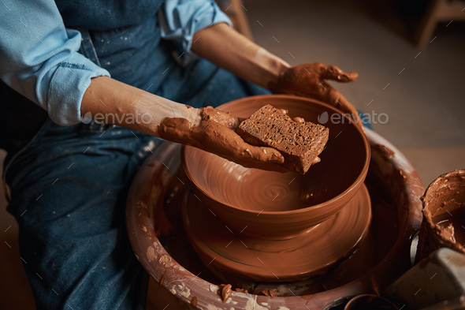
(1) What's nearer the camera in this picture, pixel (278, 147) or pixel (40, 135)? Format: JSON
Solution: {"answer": "pixel (278, 147)"}
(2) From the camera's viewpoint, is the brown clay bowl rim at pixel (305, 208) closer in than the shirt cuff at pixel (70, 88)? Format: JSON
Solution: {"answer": true}
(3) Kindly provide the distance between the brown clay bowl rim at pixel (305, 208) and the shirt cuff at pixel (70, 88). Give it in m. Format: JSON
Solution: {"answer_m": 0.369}
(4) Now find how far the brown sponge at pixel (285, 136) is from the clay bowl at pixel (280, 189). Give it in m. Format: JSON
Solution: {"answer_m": 0.130}
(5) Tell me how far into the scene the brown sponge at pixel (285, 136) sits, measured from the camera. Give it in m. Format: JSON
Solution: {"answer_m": 0.576}
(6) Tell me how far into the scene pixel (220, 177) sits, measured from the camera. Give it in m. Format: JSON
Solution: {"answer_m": 0.671}
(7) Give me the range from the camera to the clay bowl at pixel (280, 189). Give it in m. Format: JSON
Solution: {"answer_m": 0.679}
